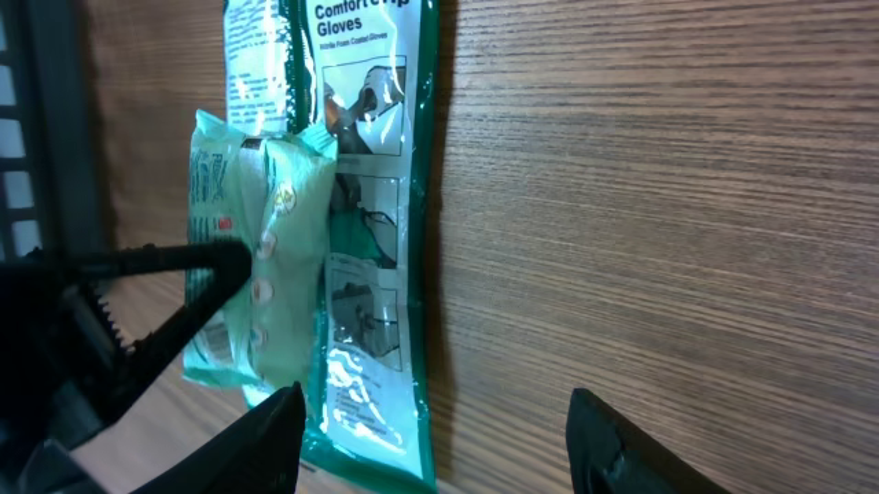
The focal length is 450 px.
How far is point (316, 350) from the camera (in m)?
0.232
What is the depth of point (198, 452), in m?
0.066
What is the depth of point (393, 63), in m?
0.175
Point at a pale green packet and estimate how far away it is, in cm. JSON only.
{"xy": [261, 179], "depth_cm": 19.4}
